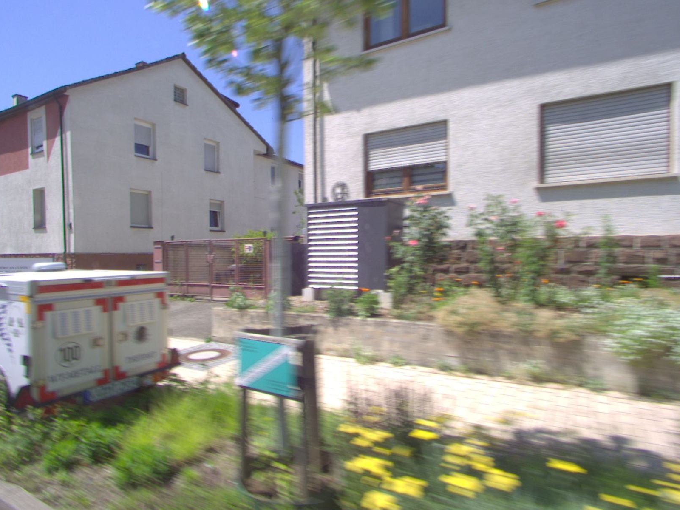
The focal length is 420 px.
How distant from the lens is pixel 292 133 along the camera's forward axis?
2495 mm

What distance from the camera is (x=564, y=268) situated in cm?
685

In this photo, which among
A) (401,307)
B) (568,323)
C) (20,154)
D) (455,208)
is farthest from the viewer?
(20,154)

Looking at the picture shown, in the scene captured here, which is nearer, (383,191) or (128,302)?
(128,302)

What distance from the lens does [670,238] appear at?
617 cm

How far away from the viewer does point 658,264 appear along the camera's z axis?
6.25 m

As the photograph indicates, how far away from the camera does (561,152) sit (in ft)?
23.0

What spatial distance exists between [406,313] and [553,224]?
2305mm

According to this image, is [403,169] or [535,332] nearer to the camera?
[535,332]

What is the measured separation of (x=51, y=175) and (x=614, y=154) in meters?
17.4

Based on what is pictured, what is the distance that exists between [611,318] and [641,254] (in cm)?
271

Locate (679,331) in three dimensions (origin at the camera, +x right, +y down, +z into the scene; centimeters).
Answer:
(315, 69, 391)

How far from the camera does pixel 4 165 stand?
17.4 meters

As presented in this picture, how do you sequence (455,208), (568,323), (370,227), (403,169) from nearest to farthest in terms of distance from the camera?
(568,323) < (370,227) < (455,208) < (403,169)

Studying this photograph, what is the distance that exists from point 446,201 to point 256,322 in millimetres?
4098

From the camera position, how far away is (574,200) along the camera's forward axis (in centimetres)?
684

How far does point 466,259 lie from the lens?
765 centimetres

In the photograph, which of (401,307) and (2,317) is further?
(401,307)

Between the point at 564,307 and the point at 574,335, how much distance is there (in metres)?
2.04

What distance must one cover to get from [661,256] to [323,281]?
497 centimetres

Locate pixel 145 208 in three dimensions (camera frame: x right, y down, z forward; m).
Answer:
(-8.03, -1.85, 17.16)

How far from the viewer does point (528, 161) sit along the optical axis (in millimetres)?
7177

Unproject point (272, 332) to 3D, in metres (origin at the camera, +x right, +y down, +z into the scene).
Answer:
(-1.04, 1.15, 6.41)
